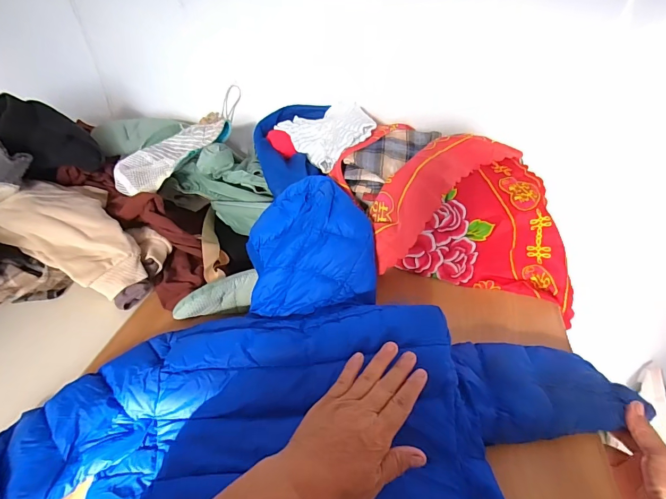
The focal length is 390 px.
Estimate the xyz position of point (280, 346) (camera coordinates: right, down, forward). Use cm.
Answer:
(-6.0, 11.3, 44.8)

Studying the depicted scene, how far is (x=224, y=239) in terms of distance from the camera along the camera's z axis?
0.632 metres

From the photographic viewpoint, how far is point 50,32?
3.238 feet

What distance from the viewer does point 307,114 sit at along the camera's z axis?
724 mm

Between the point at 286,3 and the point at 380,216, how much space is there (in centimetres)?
42.7

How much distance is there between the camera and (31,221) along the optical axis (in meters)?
0.557

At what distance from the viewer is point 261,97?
0.771 metres

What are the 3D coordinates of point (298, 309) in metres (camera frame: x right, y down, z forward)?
(-0.045, 0.079, 0.509)

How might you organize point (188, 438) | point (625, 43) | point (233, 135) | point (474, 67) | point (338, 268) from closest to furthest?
point (188, 438)
point (338, 268)
point (625, 43)
point (474, 67)
point (233, 135)

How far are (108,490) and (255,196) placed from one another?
0.432m

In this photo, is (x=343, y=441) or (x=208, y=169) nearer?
(x=343, y=441)

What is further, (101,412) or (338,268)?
(338,268)

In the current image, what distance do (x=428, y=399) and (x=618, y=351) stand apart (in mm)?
978

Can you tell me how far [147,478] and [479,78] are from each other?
2.531 feet

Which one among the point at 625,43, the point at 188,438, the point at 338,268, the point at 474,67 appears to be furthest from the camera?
the point at 474,67

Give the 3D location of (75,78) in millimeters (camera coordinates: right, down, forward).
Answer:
(-707, -468, 1064)

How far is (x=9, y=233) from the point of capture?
1.873 feet

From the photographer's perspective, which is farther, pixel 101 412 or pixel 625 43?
pixel 625 43

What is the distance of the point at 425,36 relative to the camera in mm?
711

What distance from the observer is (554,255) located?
0.583m

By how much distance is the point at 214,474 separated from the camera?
1.242 ft

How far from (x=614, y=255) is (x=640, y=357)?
11.06 inches

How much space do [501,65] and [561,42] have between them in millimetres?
92
